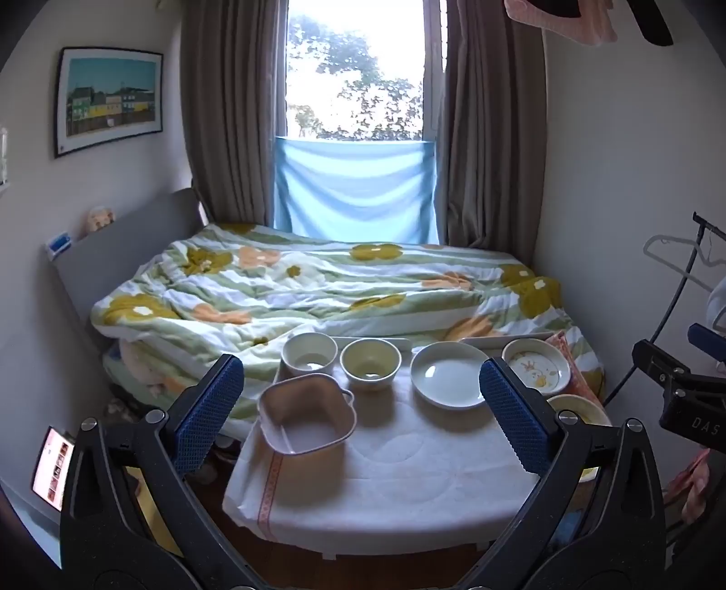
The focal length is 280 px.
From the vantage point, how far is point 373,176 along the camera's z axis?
63.98 inches

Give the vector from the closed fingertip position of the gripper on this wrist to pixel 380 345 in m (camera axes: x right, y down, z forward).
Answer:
(0.034, 0.102, 0.418)

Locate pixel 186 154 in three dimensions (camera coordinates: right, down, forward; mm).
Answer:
(-1131, -785, 1404)

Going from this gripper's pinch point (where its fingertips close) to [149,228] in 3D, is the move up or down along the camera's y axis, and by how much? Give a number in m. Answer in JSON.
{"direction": "up", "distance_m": 0.281}

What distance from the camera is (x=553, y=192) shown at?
1205mm

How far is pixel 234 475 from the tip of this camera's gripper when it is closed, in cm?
37.8

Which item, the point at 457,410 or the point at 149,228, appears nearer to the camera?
the point at 457,410

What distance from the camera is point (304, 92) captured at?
1.413m

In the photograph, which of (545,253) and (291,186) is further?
(291,186)

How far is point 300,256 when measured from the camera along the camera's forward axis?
4.367ft

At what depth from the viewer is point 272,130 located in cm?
142.1

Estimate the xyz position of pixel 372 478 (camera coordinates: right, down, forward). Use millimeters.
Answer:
(14, 305, 344)

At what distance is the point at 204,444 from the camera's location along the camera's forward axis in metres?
0.075

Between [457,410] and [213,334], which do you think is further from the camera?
[213,334]

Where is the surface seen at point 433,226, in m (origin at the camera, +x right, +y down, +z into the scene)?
(0.448, -0.328, 1.744)

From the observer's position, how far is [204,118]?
127.5 centimetres

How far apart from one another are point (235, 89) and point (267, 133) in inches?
13.76

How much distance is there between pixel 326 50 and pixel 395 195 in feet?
3.435

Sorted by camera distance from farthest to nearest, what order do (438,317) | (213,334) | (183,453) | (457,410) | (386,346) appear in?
(438,317) → (213,334) → (386,346) → (457,410) → (183,453)

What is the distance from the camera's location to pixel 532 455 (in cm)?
6.5

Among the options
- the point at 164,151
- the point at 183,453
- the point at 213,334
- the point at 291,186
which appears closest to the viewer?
the point at 183,453

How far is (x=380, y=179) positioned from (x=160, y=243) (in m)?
1.322

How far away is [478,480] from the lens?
323 millimetres

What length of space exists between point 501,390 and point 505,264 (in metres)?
1.394

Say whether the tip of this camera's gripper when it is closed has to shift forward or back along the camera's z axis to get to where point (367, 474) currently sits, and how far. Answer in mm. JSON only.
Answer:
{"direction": "forward", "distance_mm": 221}

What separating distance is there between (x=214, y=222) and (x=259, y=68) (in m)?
0.980

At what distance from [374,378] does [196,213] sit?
156.8 centimetres
